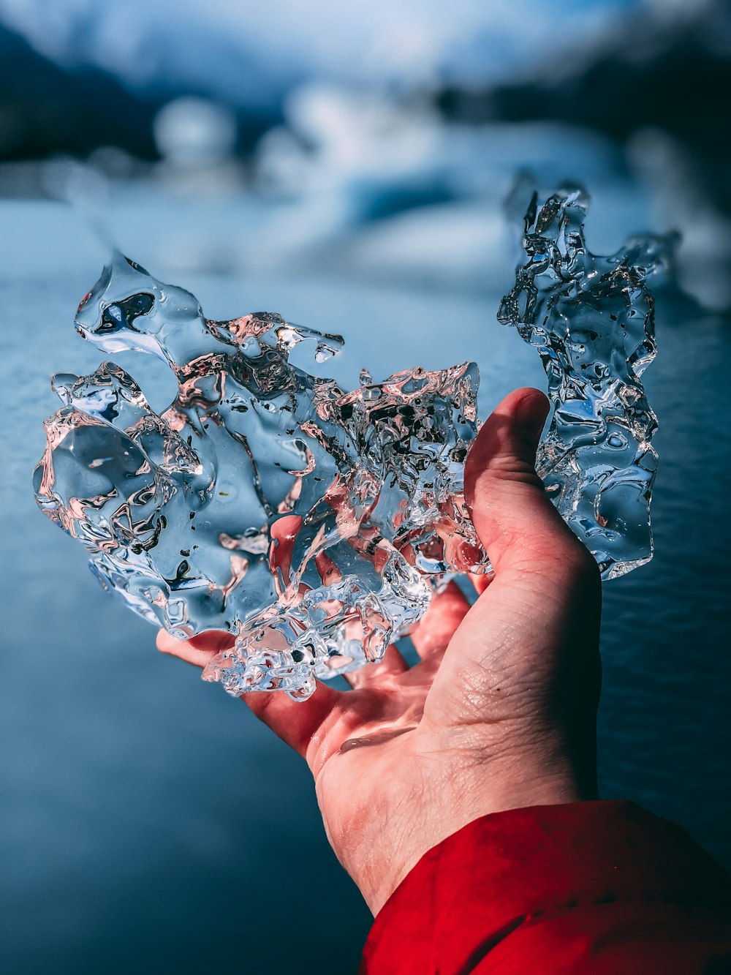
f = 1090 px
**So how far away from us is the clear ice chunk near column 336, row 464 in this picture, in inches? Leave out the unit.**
14.7

